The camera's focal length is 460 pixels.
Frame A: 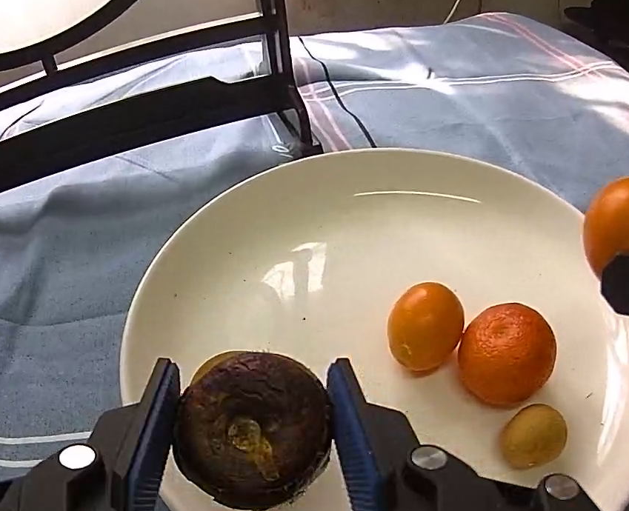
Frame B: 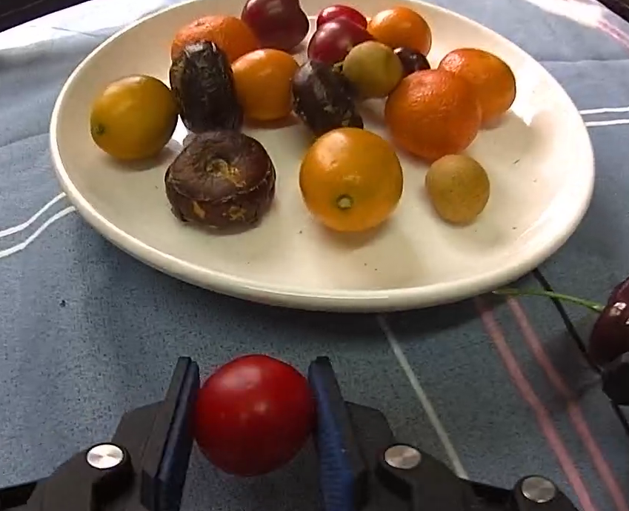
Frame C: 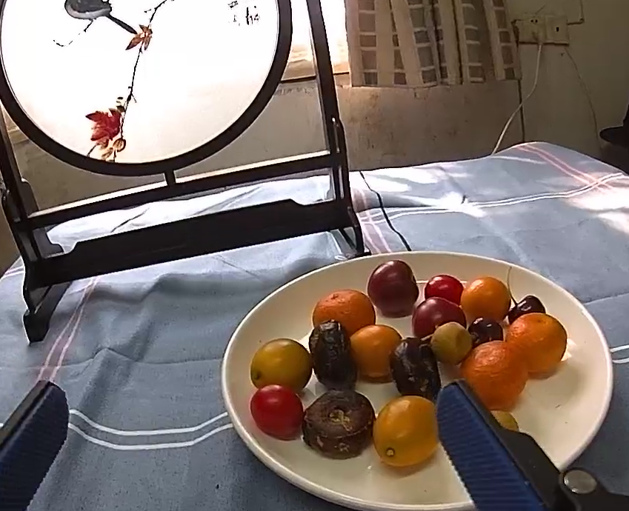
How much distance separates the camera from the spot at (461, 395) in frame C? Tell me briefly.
Looks like 106 millimeters.
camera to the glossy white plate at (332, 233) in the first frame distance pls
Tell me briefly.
269 millimeters, roughly.
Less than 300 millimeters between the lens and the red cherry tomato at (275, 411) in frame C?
Yes.
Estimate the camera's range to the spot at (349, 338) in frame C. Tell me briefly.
I'd estimate 279 millimeters.
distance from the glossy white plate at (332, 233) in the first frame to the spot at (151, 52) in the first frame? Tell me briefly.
About 185 millimeters.
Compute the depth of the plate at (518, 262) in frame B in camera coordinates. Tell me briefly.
Its depth is about 132 millimeters.
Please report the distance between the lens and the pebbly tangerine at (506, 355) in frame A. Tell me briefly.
The camera is 169 millimeters from the pebbly tangerine at (506, 355) in frame A.
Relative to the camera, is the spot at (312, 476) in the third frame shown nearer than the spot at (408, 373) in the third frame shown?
Yes.
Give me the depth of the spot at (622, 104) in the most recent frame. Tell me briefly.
Around 1154 millimeters.
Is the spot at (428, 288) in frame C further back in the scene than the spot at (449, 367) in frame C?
Yes.
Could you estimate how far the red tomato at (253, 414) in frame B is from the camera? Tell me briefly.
Estimated at 97 millimeters.
